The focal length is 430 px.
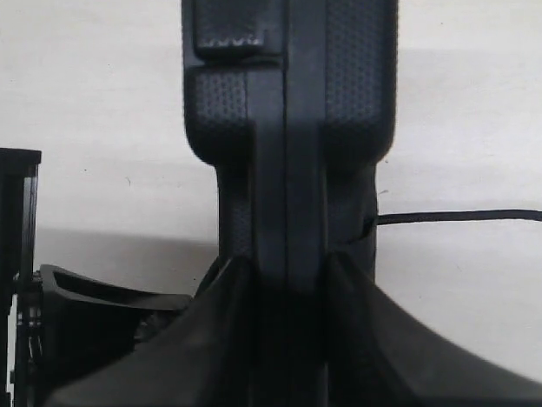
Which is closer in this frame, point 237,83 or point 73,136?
point 237,83

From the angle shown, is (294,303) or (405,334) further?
(294,303)

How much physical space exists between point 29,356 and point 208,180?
0.180 m

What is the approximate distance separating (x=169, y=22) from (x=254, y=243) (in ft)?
0.889

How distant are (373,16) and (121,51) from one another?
278 millimetres

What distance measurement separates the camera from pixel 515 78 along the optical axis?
0.965 feet

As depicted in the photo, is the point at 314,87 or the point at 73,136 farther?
the point at 73,136

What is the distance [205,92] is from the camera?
108 millimetres

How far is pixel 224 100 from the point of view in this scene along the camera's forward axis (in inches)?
4.21

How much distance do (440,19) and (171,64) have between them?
19.9 centimetres

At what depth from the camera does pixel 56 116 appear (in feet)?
1.120

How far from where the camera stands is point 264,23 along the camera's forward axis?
10.4 centimetres

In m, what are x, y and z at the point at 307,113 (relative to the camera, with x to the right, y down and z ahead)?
(0.009, -0.022, 0.104)

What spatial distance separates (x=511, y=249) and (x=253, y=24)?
273mm

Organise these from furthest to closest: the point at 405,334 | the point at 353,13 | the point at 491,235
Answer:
the point at 491,235, the point at 353,13, the point at 405,334

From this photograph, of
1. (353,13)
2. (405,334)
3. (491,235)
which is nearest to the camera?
(405,334)

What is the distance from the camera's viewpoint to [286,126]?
10.5cm

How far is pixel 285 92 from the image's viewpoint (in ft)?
0.344

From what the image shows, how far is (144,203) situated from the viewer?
0.336 meters

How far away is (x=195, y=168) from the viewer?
329 millimetres

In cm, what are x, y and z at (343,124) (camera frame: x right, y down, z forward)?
(1.8, -1.9, 10.4)

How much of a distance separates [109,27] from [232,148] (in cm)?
27.8

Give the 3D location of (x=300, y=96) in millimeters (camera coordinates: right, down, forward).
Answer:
(7, -26, 104)
